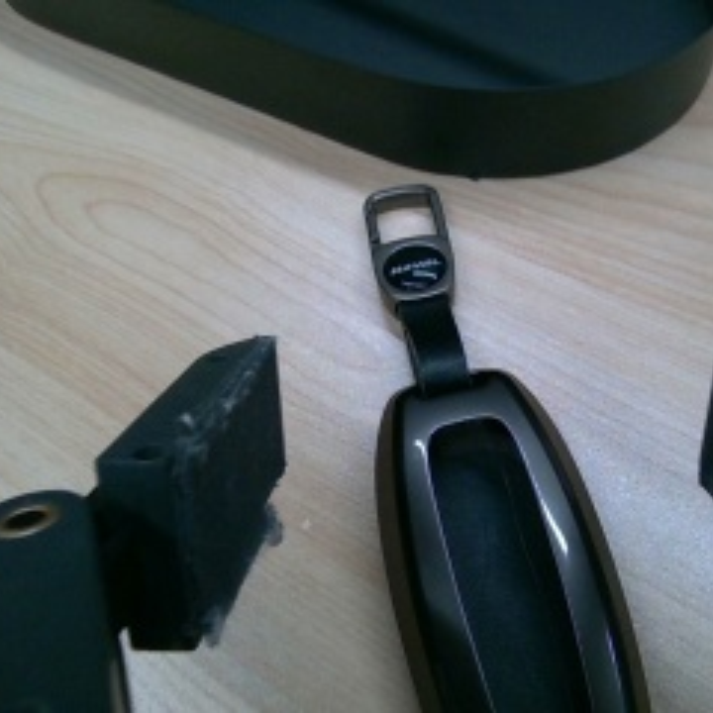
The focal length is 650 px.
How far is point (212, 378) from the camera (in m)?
0.09
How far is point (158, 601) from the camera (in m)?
0.07
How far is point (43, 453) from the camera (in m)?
0.15
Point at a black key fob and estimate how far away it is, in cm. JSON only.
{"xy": [506, 589], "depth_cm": 11.3}
